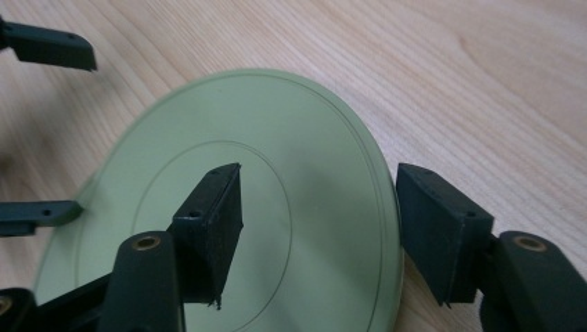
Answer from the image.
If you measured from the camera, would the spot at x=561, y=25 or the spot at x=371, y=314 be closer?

The spot at x=371, y=314.

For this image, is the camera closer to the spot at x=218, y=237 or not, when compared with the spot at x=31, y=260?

Yes.

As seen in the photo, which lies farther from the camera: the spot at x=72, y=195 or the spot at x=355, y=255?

The spot at x=72, y=195.

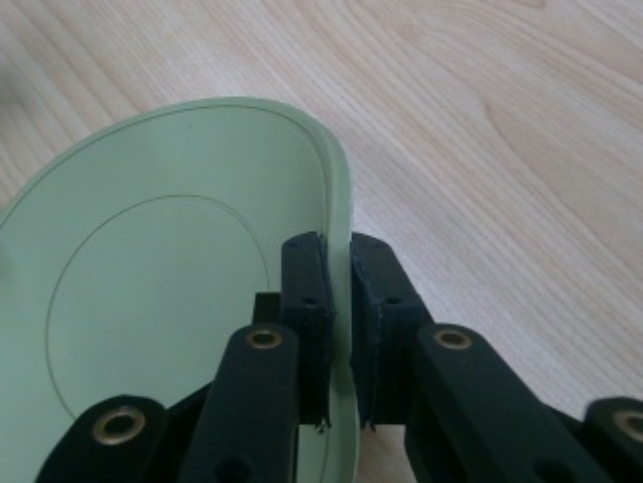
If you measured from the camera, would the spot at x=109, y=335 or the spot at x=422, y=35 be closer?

The spot at x=109, y=335.

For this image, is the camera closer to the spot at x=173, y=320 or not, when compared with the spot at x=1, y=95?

Yes.

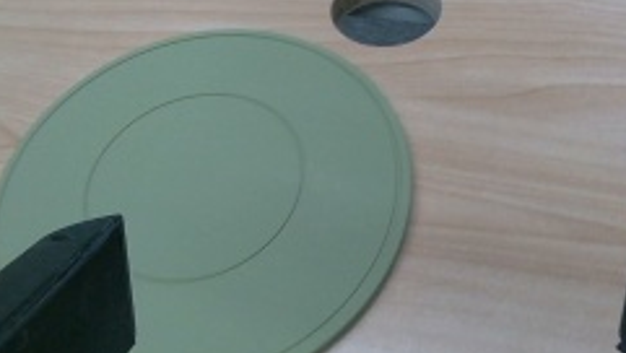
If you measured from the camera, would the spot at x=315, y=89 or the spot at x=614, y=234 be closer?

The spot at x=614, y=234.

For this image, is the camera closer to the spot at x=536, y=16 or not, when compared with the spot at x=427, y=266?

No.

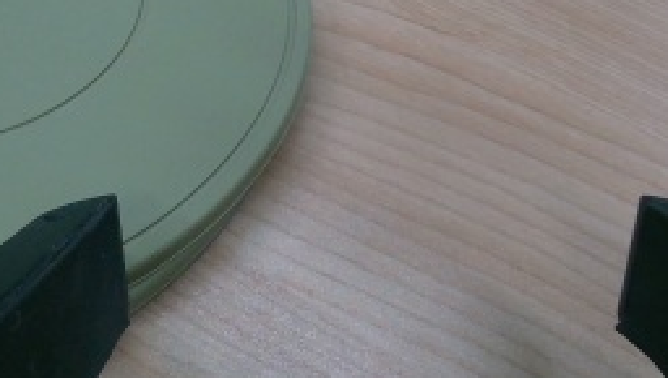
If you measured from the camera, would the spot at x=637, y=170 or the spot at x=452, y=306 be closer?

The spot at x=452, y=306.

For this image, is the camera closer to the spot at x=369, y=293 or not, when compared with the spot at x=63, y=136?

No.

